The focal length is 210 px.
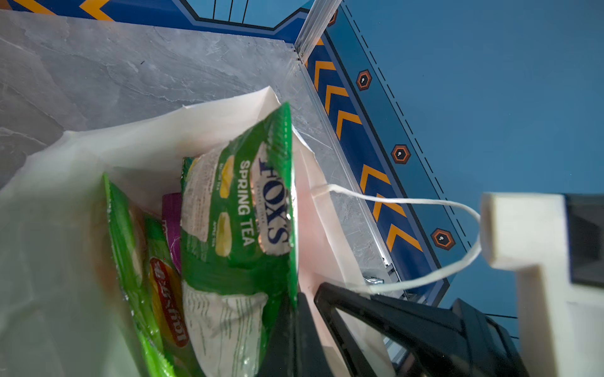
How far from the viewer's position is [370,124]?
545mm

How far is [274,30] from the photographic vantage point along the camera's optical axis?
583 mm

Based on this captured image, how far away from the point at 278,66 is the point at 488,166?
50.5 centimetres

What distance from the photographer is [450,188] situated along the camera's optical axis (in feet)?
1.405

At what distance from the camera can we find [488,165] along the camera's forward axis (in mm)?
373

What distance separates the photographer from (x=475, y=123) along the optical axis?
1.227 ft

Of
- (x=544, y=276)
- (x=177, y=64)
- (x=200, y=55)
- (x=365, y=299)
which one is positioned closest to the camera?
(x=544, y=276)

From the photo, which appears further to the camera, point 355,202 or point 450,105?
point 355,202

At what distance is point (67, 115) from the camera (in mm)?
322

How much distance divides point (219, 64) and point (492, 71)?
20.37 inches

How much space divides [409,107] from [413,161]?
0.365 ft

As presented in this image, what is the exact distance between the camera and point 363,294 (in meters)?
0.135

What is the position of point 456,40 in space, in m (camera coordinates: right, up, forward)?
(0.284, 0.237, 0.369)

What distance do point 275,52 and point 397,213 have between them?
1.690 ft

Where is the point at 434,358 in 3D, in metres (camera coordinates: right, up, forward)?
(0.065, -0.075, 0.098)

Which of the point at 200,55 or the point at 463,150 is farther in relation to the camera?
the point at 200,55

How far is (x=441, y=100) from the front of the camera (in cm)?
40.8

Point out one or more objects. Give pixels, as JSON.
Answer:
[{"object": "purple packet", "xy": [171, 221]}, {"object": "large green bag", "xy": [156, 294]}]
